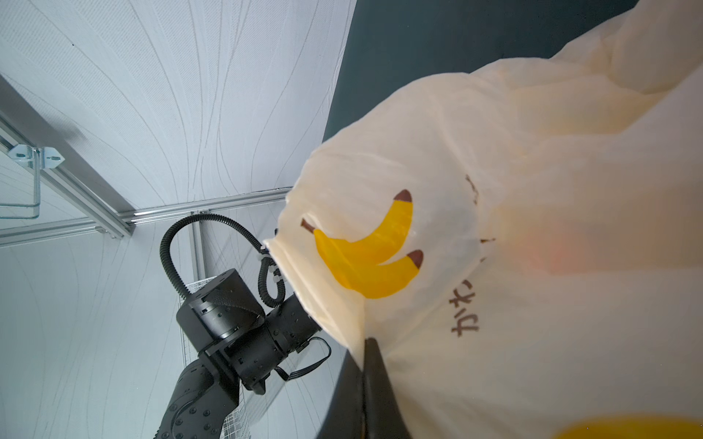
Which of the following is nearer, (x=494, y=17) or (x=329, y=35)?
(x=494, y=17)

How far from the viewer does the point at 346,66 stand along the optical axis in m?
0.523

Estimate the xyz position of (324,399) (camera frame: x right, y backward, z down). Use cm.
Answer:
(-8.9, -68.8, 48.7)

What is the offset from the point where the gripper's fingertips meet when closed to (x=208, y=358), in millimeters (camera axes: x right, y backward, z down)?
(-164, -179, 100)

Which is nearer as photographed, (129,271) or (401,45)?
(401,45)

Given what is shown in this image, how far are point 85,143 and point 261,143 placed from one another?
1.160 feet

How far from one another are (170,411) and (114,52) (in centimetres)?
50.2

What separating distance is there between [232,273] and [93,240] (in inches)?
28.49

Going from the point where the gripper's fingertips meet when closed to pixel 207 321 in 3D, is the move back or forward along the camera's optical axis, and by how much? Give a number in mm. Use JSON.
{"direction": "forward", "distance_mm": 185}

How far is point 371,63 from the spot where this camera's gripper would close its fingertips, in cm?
45.1

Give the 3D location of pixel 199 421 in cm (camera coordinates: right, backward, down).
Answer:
(-17.0, -26.4, 21.0)

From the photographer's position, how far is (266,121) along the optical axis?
63.0 centimetres

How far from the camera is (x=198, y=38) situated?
0.423 meters

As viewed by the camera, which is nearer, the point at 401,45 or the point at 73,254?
the point at 401,45

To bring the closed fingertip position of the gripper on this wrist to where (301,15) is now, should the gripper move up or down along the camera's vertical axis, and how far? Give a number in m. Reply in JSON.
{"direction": "up", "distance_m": 0.390}

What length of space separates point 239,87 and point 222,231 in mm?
479

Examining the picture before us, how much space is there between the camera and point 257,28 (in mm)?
443

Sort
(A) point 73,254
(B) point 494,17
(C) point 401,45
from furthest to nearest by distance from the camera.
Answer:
1. (A) point 73,254
2. (C) point 401,45
3. (B) point 494,17

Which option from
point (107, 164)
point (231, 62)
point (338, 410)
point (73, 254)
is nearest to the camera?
point (338, 410)

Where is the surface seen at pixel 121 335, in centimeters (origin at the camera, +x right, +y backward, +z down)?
(-60.7, -63.3, 29.5)

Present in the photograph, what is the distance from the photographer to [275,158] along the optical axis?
767 mm

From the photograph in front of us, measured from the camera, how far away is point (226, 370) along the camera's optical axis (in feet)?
0.922

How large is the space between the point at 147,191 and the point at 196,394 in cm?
65.9

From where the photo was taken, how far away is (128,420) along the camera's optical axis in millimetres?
574

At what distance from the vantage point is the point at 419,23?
317mm

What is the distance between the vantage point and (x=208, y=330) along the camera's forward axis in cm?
28.1

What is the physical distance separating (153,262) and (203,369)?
61.5 centimetres
